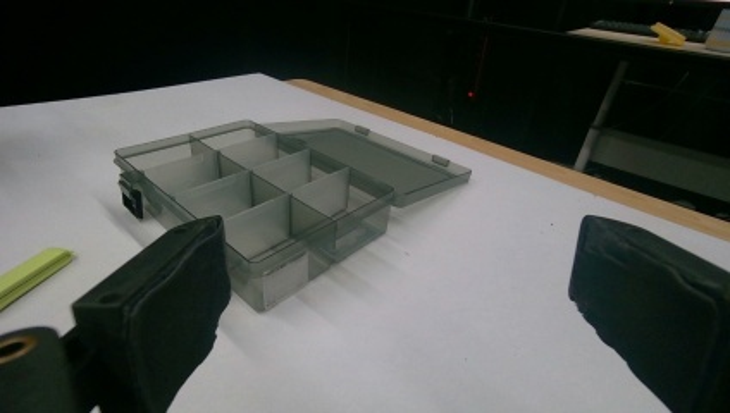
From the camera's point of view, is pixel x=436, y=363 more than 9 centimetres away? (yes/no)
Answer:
yes
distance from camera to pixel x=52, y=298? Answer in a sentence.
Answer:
The camera is 22.4 centimetres from pixel x=52, y=298.
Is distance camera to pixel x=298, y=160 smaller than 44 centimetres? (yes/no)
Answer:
yes
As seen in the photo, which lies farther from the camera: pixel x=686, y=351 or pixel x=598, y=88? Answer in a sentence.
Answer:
It would be pixel x=598, y=88.
